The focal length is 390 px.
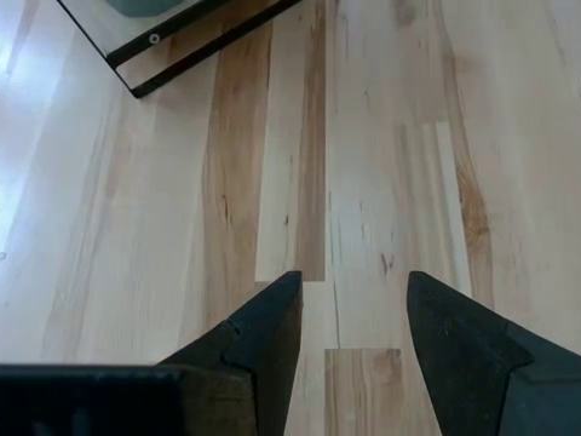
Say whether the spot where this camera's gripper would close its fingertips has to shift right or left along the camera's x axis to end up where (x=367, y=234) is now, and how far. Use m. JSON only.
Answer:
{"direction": "right", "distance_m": 0.029}

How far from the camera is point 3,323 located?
263 mm

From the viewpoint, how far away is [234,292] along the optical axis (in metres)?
0.246

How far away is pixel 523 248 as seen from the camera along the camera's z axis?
22.6cm

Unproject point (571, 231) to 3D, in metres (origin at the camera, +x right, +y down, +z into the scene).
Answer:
(0.173, 0.009, 0.225)

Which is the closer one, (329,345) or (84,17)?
(329,345)

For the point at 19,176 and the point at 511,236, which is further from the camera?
the point at 19,176

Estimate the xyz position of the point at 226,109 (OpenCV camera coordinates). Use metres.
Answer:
(-0.047, -0.082, 0.302)

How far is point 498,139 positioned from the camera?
257mm

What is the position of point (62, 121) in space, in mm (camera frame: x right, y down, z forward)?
(-178, -75, 322)

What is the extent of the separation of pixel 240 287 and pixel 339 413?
0.093 meters

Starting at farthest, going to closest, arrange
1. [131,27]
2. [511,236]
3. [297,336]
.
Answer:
1. [131,27]
2. [511,236]
3. [297,336]

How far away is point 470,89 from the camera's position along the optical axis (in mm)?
276

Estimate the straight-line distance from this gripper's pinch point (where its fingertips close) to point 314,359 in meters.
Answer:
0.130

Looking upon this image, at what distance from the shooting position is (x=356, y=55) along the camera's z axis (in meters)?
0.303

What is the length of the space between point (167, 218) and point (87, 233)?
0.056 metres

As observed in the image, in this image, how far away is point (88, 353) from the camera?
24.7cm

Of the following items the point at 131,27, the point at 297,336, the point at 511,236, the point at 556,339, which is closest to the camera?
the point at 297,336

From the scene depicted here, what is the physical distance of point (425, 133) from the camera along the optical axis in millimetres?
267

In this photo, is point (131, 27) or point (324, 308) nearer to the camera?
point (324, 308)

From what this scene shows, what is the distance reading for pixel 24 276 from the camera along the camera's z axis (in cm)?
27.4

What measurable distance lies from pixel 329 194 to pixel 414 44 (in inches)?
5.68

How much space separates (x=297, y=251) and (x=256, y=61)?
0.164 m

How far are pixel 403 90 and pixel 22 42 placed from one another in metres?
0.334

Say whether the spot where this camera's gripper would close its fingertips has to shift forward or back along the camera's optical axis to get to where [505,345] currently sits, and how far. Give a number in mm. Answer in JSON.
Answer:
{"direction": "back", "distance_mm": 45}

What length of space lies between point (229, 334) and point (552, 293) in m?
0.219

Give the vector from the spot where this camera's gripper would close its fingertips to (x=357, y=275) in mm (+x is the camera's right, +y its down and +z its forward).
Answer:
(22, 15, 129)
